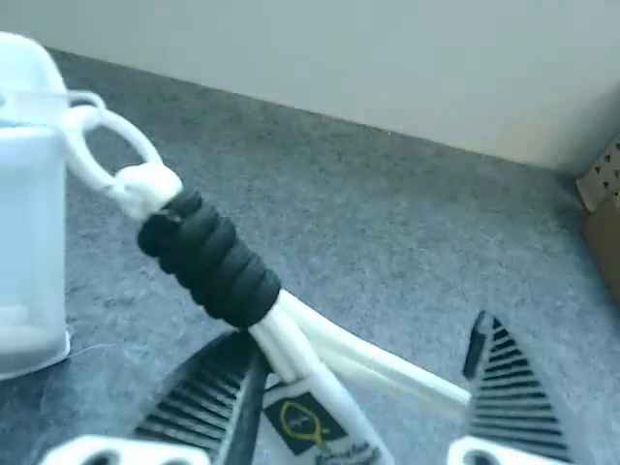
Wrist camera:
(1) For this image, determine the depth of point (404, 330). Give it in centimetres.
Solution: 30.9cm
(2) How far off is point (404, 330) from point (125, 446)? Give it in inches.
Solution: 10.1in
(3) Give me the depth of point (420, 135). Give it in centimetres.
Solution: 48.2cm
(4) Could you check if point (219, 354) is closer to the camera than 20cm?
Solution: Yes
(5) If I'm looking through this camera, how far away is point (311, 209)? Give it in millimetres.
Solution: 368mm
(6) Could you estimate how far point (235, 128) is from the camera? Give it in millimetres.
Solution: 417mm
